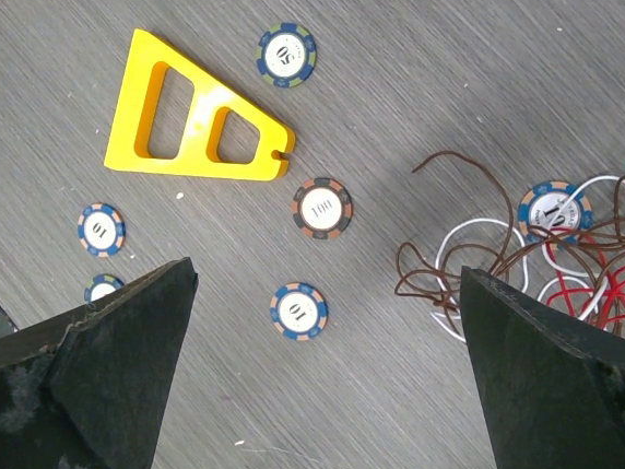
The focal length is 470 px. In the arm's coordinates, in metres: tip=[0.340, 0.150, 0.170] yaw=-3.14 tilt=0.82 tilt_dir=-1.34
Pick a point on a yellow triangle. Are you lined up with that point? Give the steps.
Yellow triangle: pixel (155, 58)
Where the gripper would land if it went straight down: (385, 226)
Gap right in the image: about -0.150 m
Gap up in the image: about 0.107 m
Image right, in the arm's axes = (cos(yaw), sin(yaw)) = (cos(-3.14), sin(-3.14)) = (-1.000, -0.002)
Image up, in the arm's axes = (-sin(yaw), cos(yaw)) = (0.002, -1.000)
Move = gap right * image right + gap up * image up = -0.150 * (-1.000, -0.002) + 0.107 * (0.002, -1.000) = (0.150, -0.107) m
Target = tip + move = (0.340, 0.150) + (0.150, -0.107) = (0.490, 0.043) m
Distance to move = sqrt(0.150^2 + (-0.107)^2) = 0.184 m
Lined up (within 0.02 m)? 0.184 >= 0.02, so no
